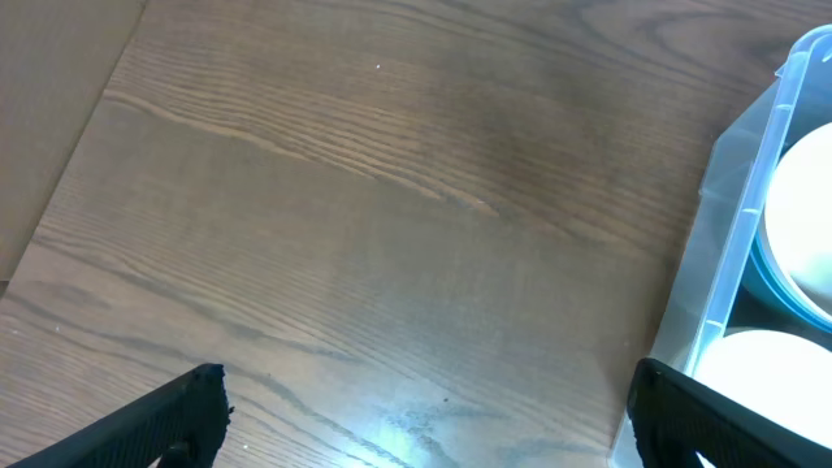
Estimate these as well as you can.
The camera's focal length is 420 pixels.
how much further does the gripper need to advance to be level with the container at (789, 111)
21.6 centimeters.
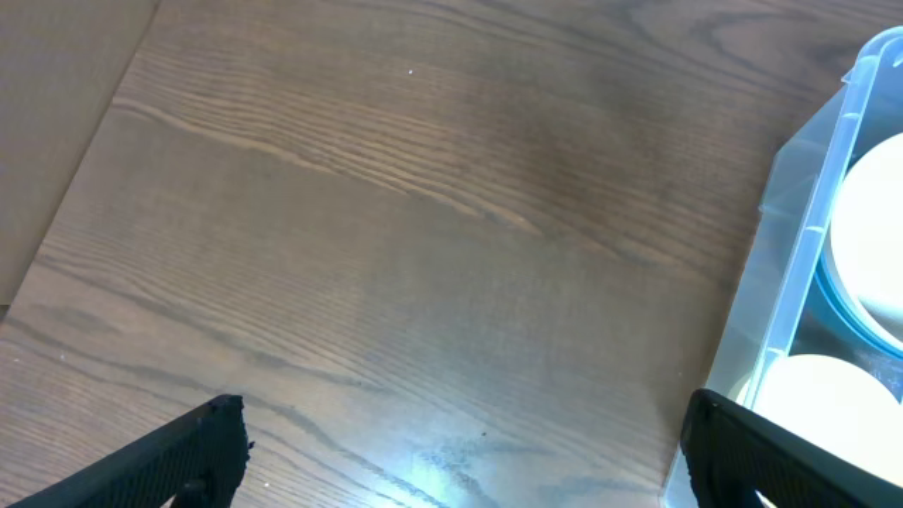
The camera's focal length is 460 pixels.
how much further does the gripper need to advance to be level with the container at (782, 322)
15.0 centimeters.
